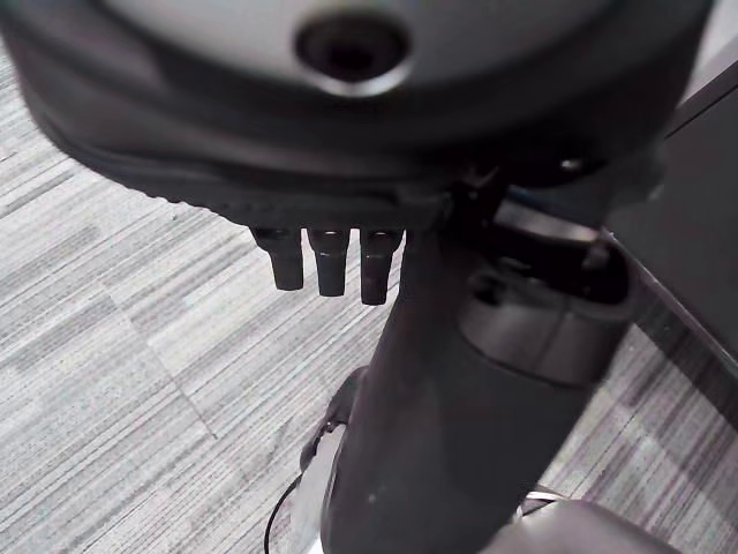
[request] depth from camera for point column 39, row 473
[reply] 527 millimetres
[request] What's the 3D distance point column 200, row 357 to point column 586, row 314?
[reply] 644 millimetres
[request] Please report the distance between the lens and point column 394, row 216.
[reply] 63 millimetres
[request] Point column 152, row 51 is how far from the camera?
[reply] 39 millimetres
